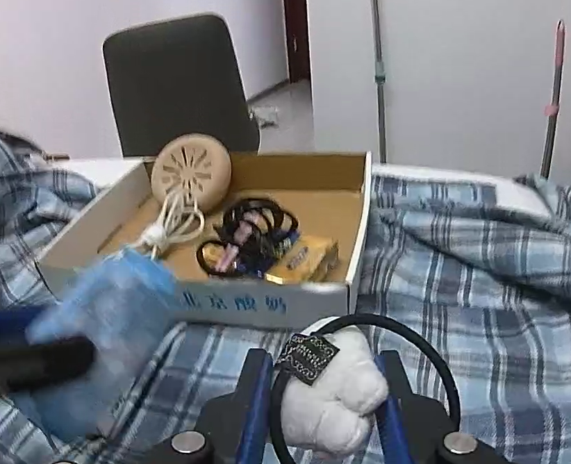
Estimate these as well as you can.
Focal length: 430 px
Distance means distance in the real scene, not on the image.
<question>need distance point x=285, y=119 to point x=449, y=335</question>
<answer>Straight line: 3096 mm.</answer>
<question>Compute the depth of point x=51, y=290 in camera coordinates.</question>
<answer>It's 305 mm away.</answer>
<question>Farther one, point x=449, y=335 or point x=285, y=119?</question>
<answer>Point x=285, y=119 is deeper.</answer>
